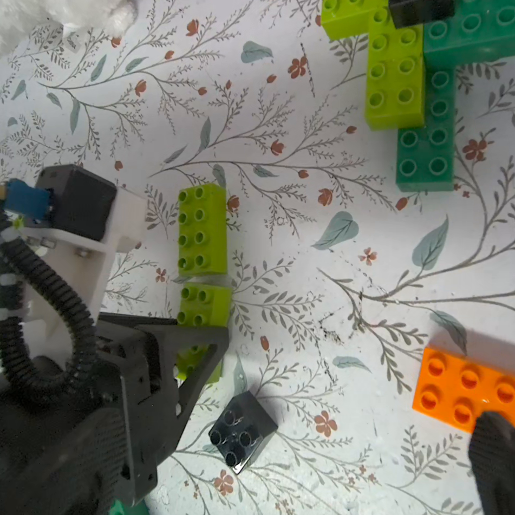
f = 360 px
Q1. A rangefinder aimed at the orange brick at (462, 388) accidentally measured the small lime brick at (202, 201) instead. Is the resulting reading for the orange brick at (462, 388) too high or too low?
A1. Too high.

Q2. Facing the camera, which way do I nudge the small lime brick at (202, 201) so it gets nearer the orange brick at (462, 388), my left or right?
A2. Left.

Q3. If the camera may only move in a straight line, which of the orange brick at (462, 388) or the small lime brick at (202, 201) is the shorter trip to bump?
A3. The orange brick.

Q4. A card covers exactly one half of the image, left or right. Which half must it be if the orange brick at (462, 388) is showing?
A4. Left.

